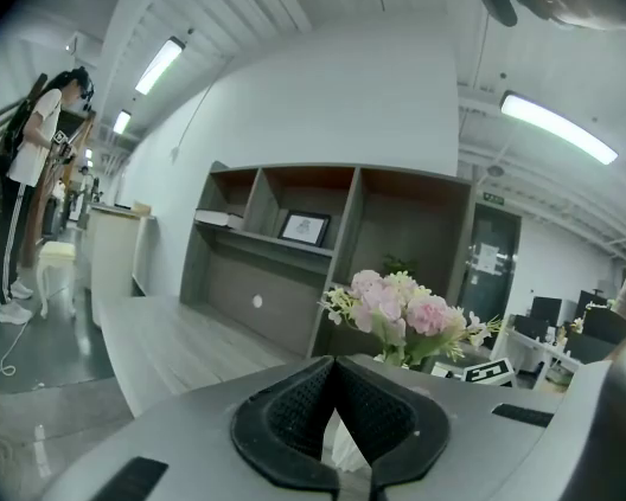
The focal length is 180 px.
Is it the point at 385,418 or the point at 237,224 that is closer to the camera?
the point at 385,418

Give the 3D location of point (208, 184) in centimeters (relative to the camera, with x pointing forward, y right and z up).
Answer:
(67.0, -42.7, 27.5)

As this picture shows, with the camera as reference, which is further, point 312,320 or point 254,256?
point 254,256

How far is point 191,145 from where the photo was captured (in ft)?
3.750

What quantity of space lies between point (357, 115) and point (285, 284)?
655mm

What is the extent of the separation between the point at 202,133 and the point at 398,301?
62.18 inches

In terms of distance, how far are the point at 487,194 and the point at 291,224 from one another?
2828 millimetres

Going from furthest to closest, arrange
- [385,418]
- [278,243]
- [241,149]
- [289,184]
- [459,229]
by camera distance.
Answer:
[241,149] > [289,184] > [278,243] > [459,229] > [385,418]

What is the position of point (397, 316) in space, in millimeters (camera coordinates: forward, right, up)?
(157, 83, -65)

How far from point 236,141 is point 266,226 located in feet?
1.989

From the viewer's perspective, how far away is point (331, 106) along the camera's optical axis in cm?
62.2

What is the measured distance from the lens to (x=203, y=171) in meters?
0.961

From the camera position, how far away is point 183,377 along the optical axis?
293 mm

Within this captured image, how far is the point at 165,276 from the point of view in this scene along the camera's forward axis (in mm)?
1041

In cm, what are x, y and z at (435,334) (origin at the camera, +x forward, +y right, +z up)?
(14.3, 12.2, -8.3)

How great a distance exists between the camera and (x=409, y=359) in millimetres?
164

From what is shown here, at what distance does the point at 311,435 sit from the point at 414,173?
1.422 ft

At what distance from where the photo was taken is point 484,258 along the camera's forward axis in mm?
1904

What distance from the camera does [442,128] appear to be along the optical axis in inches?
17.21

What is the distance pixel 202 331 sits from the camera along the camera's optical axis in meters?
0.507

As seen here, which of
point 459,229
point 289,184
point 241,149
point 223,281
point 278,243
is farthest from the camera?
point 241,149

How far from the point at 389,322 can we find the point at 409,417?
128mm
